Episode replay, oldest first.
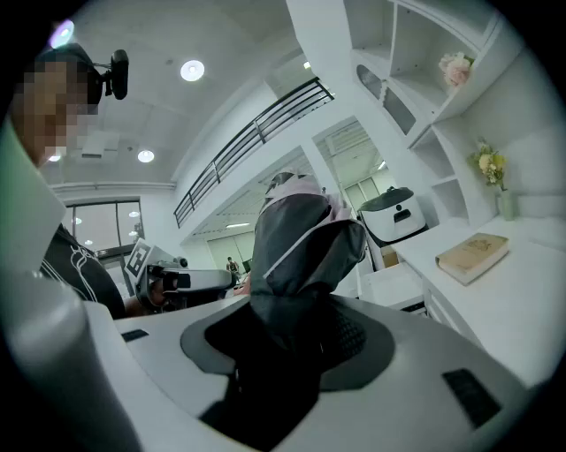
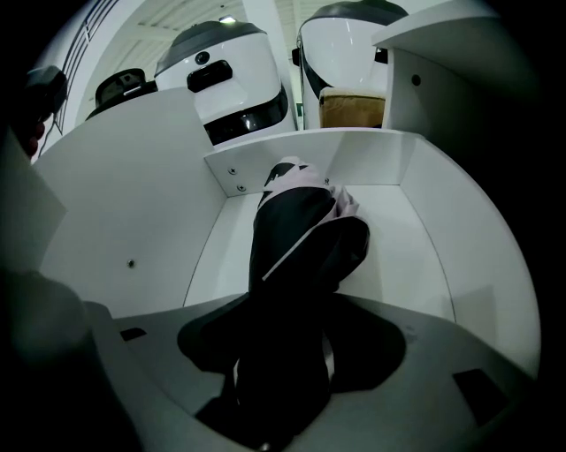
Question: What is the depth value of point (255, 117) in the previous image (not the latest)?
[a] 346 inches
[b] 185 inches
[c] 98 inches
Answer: [c]

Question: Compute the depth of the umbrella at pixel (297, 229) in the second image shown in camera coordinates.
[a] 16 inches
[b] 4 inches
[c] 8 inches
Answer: [b]

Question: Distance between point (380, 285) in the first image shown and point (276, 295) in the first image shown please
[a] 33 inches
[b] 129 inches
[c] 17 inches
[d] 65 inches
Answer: [a]

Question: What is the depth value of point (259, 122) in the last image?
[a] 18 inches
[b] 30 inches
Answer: [a]

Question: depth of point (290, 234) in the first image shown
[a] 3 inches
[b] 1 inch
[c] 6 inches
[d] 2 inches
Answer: [a]

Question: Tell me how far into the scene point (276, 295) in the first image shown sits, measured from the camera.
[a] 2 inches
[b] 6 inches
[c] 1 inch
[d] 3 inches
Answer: [d]

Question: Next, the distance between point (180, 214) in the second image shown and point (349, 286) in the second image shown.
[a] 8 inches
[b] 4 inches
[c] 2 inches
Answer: [a]

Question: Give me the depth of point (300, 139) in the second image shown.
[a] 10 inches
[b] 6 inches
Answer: [b]

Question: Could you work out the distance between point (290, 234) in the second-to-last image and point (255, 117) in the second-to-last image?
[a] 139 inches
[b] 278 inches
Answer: [a]

